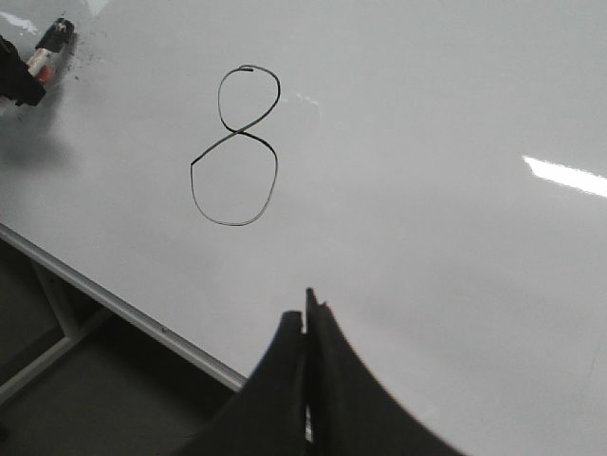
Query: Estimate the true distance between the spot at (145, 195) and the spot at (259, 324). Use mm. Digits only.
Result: 194
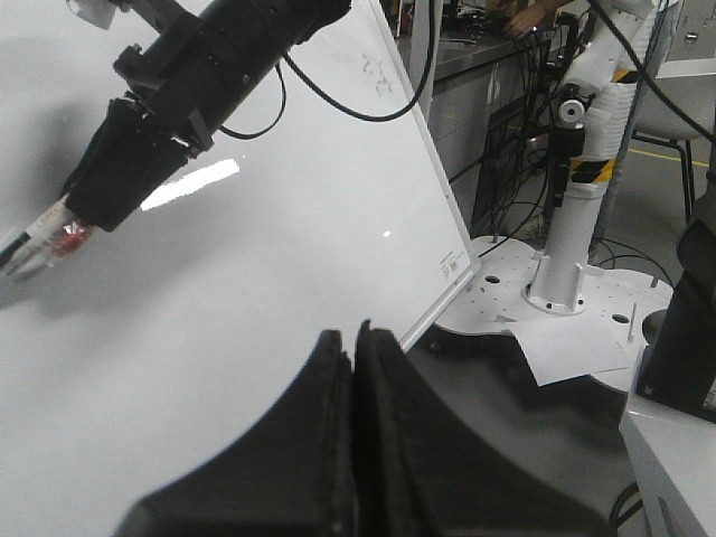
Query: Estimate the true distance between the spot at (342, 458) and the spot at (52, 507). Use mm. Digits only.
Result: 363
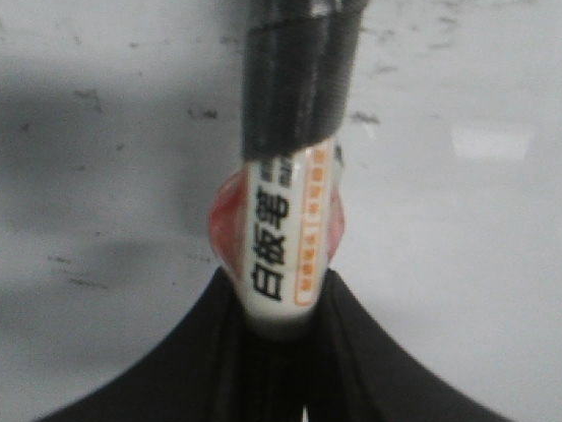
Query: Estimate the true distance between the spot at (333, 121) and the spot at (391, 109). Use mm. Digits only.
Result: 52
